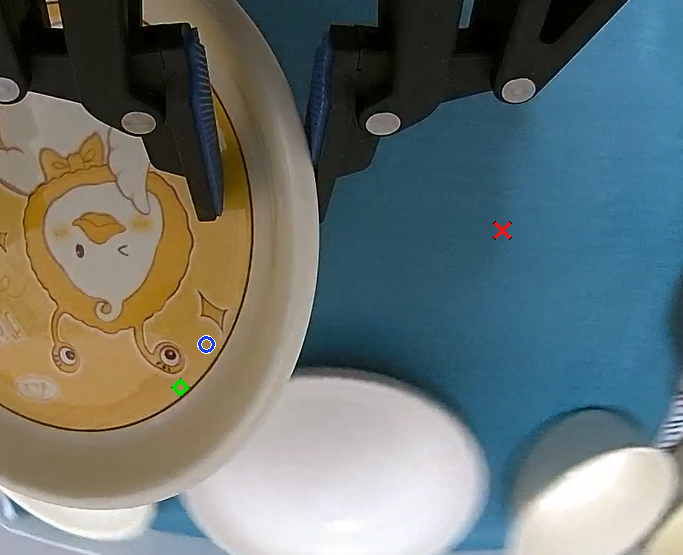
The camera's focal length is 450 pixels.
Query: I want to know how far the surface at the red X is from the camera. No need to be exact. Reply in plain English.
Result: The scene depth at the surface at the red X is 20 cm.
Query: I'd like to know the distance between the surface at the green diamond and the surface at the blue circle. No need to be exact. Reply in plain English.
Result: In the real scene, the surface at the green diamond and the surface at the blue circle are separated by 2 cm, point to point.
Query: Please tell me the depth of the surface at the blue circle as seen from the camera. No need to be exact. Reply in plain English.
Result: The surface at the blue circle appears at a camera distance of 13 cm.
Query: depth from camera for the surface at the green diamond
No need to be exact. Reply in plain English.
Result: Measured from the camera, the surface at the green diamond is 13 cm away.
